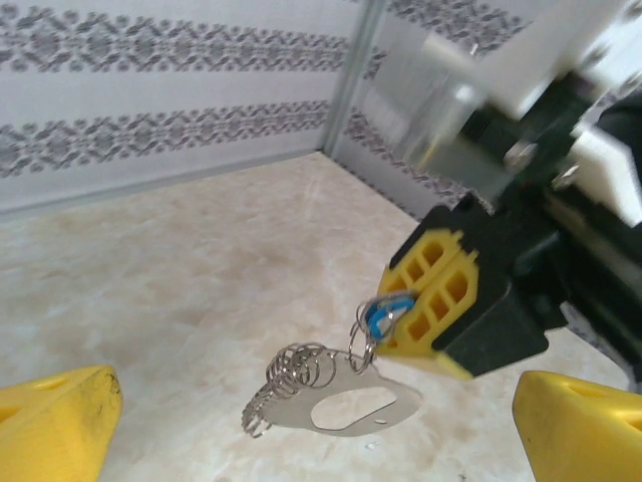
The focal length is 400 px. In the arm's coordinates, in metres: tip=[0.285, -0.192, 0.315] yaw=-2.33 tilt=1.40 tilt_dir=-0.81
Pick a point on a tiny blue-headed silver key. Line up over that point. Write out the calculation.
Tiny blue-headed silver key: at (386, 310)
Going straight down, the gripper lands: below the picture
Gap right in the picture ≈ 0.037 m
Gap up in the picture ≈ 0.058 m
Picture right, in the arm's axes = (cos(yaw), sin(yaw)) = (cos(-2.33), sin(-2.33)) = (-0.688, -0.725)
Picture up, in the arm's axes = (-sin(yaw), cos(yaw)) = (0.725, -0.688)
Move = gap right × picture right + gap up × picture up = 0.037 × (-0.688, -0.725) + 0.058 × (0.725, -0.688) = (0.017, -0.067) m
Target = tip + move = (0.285, -0.192) + (0.017, -0.067) = (0.302, -0.259) m
Distance to move = √(0.017² + (-0.067)²) = 0.069 m
Already lined up (within 0.02 m)? 0.069 ≥ 0.02, so no
